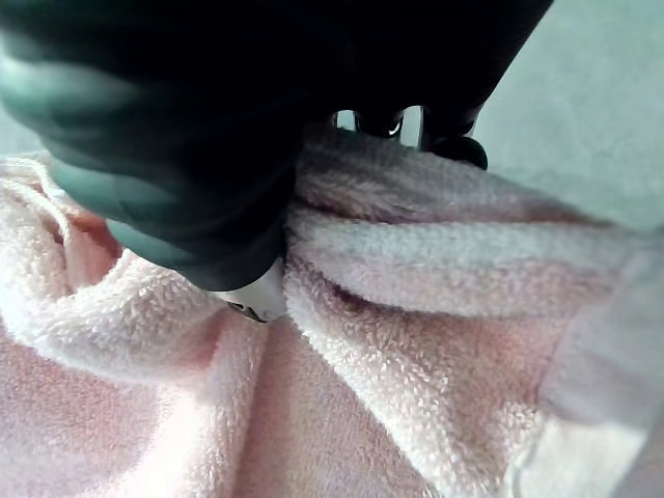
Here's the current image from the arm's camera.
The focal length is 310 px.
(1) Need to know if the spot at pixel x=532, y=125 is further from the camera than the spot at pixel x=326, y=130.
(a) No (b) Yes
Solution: (b)
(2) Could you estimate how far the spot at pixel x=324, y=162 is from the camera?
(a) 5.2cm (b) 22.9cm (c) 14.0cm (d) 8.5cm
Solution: (d)
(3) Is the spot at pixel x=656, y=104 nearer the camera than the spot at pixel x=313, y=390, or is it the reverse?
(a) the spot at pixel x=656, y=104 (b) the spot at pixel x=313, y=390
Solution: (b)
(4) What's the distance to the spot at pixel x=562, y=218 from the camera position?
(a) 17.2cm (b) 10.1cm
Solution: (b)
